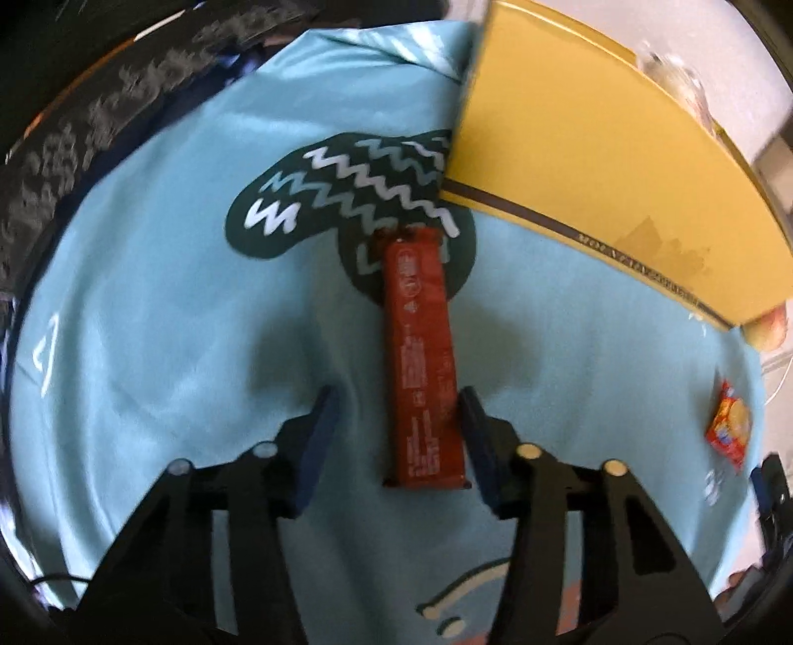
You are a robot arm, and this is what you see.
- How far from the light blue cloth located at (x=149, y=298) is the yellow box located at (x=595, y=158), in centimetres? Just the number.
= 24.9
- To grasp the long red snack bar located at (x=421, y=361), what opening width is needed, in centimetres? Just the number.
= 2.7
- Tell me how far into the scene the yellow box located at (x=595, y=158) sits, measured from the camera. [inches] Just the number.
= 4.3
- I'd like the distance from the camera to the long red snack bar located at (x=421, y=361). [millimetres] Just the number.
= 120
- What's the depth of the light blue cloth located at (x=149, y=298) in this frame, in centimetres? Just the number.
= 13.4
